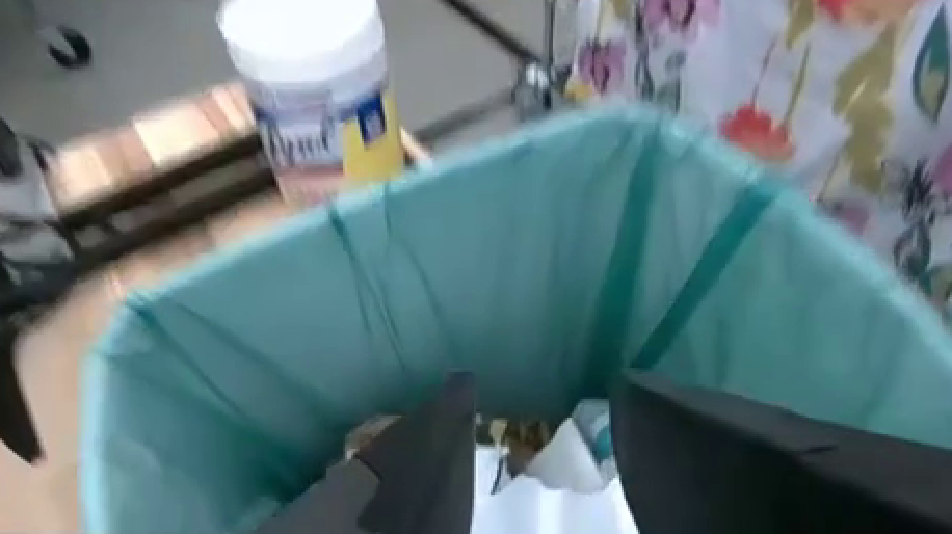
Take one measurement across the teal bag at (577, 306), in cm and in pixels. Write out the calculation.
Physical span ≈ 24.3 cm
Endpoints: (92, 347), (902, 280)
Apparent span = sqrt((902 - 92)^2 + (347 - 280)^2) = 813 px
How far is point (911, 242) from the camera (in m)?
1.115
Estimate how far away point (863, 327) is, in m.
0.211
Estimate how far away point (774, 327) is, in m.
0.245
